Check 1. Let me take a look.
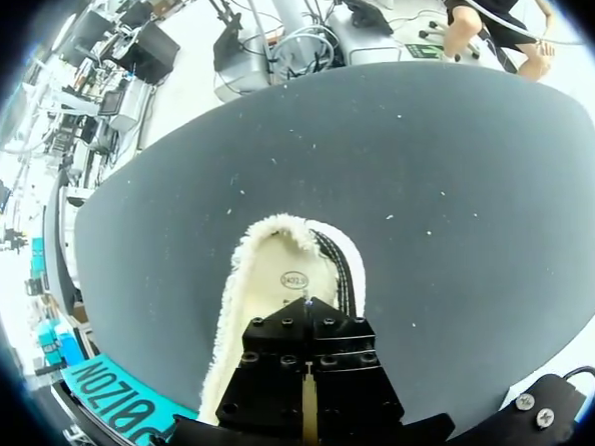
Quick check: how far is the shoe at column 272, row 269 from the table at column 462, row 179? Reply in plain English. ~14.5 centimetres
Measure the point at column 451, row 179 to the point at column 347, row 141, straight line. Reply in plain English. Somewhere around 8.2 centimetres.
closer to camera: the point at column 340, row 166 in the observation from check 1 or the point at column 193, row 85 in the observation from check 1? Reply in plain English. Should be the point at column 340, row 166 in the observation from check 1.
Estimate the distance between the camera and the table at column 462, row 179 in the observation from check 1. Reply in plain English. Estimated at 11.8 centimetres.
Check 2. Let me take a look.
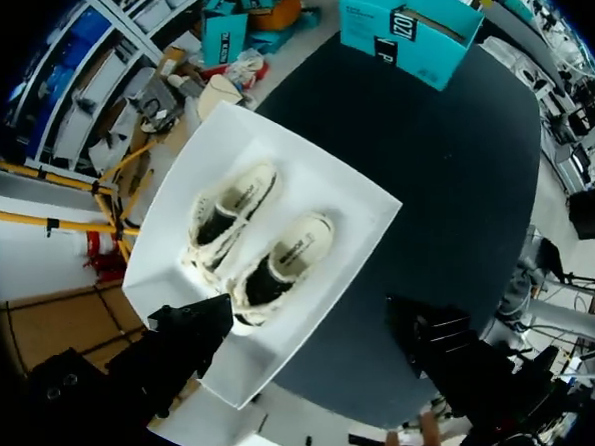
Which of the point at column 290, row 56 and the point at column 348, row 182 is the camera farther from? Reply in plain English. The point at column 290, row 56, by depth.
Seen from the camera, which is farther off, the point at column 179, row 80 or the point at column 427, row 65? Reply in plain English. I'd go with the point at column 179, row 80.
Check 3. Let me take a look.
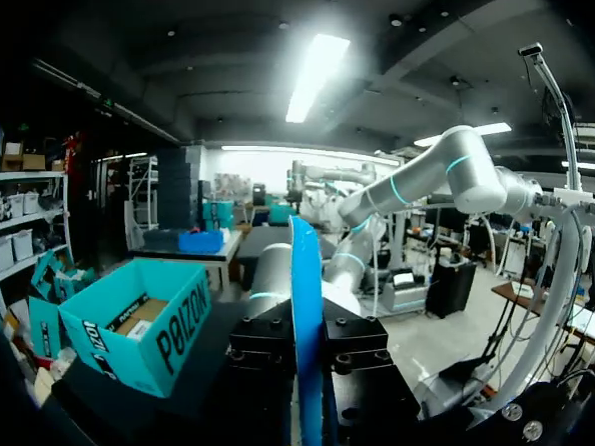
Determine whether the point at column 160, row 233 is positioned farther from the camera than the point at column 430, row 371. Yes
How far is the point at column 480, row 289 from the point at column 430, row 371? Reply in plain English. Just about 196.3 centimetres.
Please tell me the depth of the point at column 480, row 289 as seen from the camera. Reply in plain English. Depth: 204.2 centimetres.
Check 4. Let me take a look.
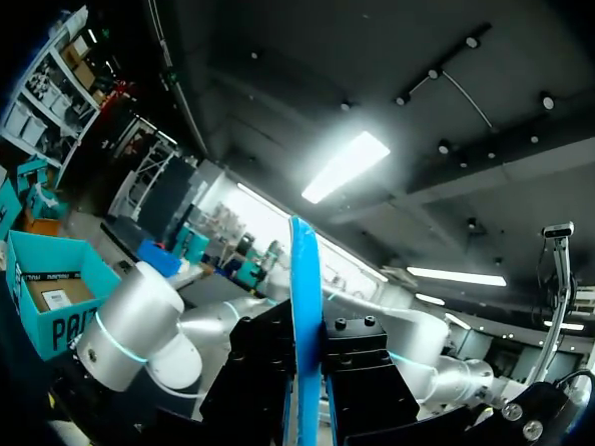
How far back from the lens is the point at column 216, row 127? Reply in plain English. Somewhere near 427.8 centimetres.
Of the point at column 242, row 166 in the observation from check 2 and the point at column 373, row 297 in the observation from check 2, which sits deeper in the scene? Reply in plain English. My answer is the point at column 242, row 166 in the observation from check 2.
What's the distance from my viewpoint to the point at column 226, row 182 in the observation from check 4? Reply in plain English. Depth: 507.8 centimetres.
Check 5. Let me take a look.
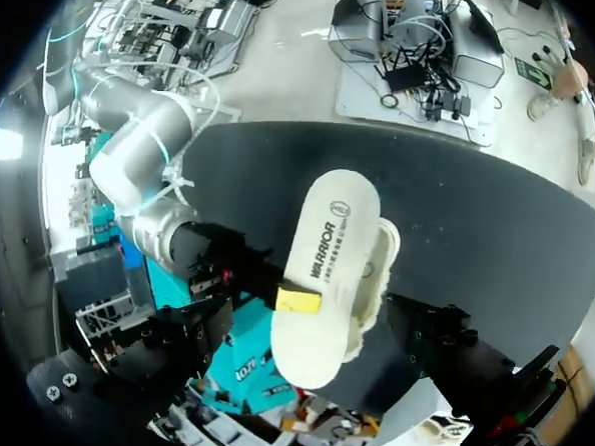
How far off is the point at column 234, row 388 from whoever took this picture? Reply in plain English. I'd estimate 38.0 centimetres.
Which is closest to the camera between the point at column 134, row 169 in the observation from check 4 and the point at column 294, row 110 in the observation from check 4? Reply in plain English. It looks like the point at column 294, row 110 in the observation from check 4 is nearer.
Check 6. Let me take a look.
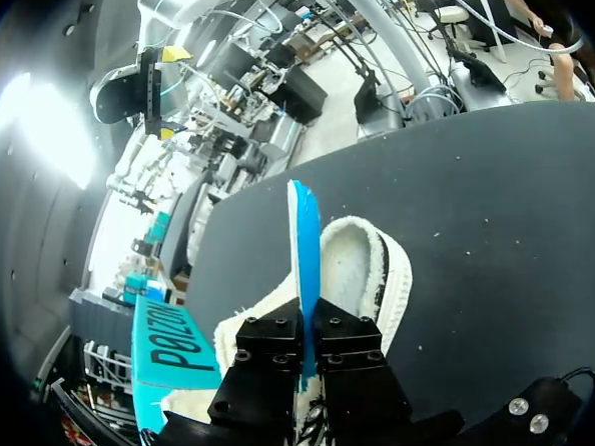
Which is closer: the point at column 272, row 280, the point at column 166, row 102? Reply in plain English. The point at column 272, row 280 is closest.
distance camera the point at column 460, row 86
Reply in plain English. 57.4 centimetres.
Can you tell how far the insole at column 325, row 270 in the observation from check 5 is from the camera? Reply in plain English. 17.9 centimetres.
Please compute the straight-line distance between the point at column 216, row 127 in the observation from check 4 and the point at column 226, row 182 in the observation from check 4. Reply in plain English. The distance is about 142.2 centimetres.
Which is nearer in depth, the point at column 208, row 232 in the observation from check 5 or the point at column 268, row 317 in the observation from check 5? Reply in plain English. Should be the point at column 208, row 232 in the observation from check 5.
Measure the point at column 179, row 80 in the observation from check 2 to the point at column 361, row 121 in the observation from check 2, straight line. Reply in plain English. Estimated: 149.2 centimetres.
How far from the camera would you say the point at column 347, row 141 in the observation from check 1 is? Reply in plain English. Approximately 14.2 centimetres.
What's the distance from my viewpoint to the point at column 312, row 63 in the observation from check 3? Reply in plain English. Depth: 183.1 centimetres.
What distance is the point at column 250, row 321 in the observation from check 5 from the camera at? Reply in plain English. About 36.7 centimetres.
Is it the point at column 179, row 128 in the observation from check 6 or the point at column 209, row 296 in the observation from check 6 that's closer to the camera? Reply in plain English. The point at column 179, row 128 in the observation from check 6 is in front.
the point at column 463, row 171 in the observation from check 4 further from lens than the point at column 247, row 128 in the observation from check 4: No
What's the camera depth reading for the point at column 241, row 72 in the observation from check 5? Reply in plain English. I'd say 132.5 centimetres.
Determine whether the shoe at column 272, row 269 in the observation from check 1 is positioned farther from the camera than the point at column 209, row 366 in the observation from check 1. No
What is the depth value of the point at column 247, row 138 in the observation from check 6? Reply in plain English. 215.9 centimetres, roughly.
